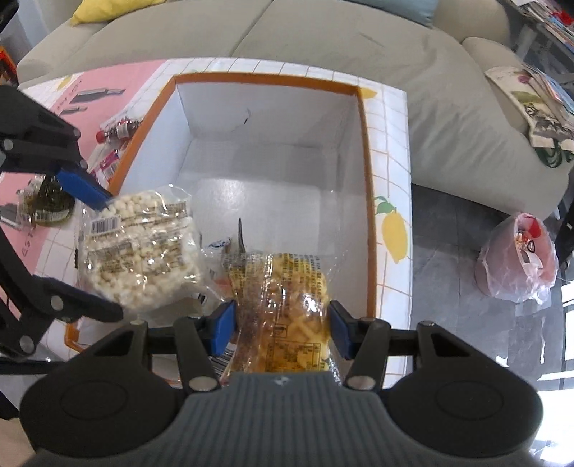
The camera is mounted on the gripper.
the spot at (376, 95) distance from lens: 443 mm.
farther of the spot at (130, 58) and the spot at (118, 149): The spot at (130, 58).
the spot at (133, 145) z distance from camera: 221 mm.
